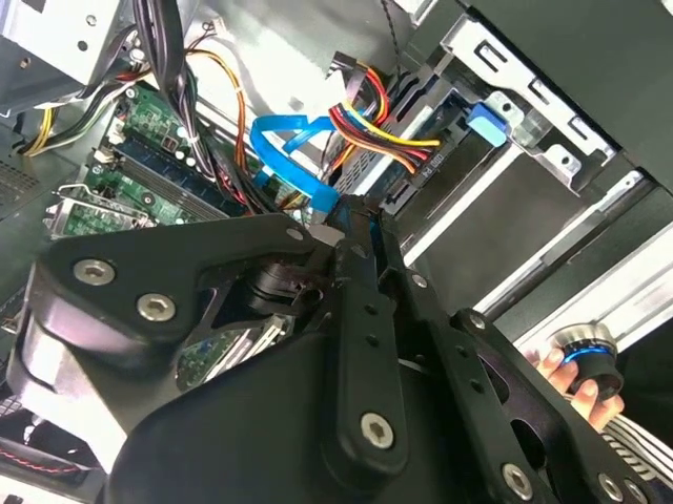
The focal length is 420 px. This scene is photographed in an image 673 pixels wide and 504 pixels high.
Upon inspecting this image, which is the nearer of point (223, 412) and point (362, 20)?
point (223, 412)

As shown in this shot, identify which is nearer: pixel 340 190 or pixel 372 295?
pixel 372 295

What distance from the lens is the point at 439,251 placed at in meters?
0.30

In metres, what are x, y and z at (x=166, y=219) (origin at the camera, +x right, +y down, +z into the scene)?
(-0.142, -0.026, 0.353)

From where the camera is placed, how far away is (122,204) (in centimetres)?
34.0

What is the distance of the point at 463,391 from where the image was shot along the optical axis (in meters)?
0.08

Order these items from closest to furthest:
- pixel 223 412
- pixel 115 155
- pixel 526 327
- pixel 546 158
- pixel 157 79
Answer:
pixel 223 412 → pixel 546 158 → pixel 526 327 → pixel 157 79 → pixel 115 155

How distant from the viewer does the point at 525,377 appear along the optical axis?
0.10 meters

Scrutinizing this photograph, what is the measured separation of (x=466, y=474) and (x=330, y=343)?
3.2 centimetres

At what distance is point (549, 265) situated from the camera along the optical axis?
18.5cm

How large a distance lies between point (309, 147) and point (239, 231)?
0.766 feet

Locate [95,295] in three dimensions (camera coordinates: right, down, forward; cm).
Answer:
(-3.8, 0.7, 6.6)

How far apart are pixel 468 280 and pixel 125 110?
0.26 metres

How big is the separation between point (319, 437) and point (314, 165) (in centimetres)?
28.1

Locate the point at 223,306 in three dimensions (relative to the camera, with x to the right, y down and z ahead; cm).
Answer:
(-2.7, 1.4, 10.3)

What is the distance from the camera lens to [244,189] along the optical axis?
0.885ft

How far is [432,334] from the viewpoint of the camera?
0.314 ft

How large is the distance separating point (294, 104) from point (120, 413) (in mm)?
286

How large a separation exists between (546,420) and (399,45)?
0.27 metres

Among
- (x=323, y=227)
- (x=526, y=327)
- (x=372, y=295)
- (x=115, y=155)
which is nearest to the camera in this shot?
(x=372, y=295)

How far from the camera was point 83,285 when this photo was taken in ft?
0.22

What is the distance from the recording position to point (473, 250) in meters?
0.26

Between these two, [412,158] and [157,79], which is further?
[157,79]
